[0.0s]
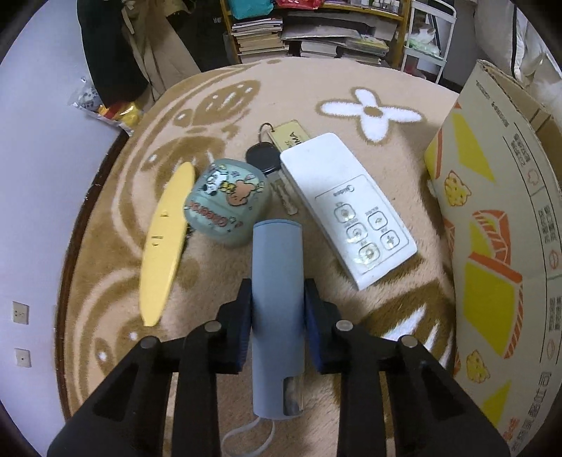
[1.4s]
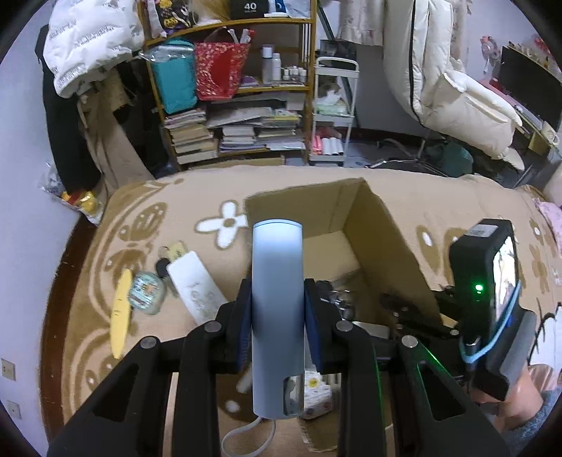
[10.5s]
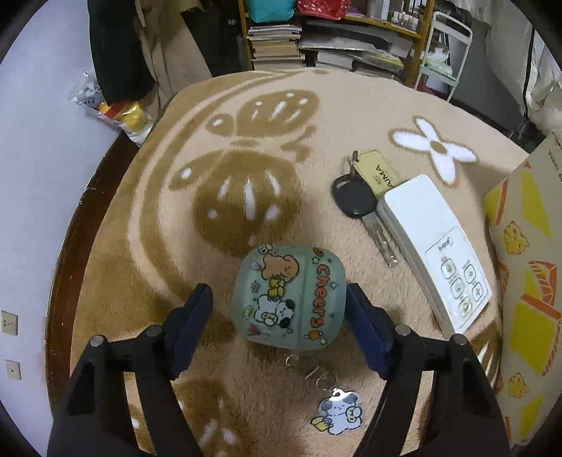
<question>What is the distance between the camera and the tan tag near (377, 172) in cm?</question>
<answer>Around 14.6 centimeters</answer>
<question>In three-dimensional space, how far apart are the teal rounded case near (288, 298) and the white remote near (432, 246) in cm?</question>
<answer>Around 9.4 centimeters</answer>
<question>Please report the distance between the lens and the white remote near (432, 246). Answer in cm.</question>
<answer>Around 10.9 centimeters</answer>
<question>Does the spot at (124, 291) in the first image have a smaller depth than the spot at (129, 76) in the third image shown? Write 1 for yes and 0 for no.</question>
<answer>1</answer>
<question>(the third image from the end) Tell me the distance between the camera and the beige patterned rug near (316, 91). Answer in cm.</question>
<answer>Around 20.7 centimeters</answer>
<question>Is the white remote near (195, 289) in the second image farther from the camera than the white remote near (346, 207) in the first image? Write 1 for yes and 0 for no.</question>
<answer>1</answer>
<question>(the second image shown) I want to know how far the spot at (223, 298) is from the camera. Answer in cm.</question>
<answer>Around 25.5 centimeters</answer>
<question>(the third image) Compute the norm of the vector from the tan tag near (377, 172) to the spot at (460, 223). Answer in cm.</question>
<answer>Around 8.4 centimeters</answer>
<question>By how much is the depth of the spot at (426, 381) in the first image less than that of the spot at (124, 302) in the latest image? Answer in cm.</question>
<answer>8.6 centimeters</answer>
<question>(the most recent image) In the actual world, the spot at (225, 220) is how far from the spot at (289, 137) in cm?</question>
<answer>Around 9.3 centimeters</answer>
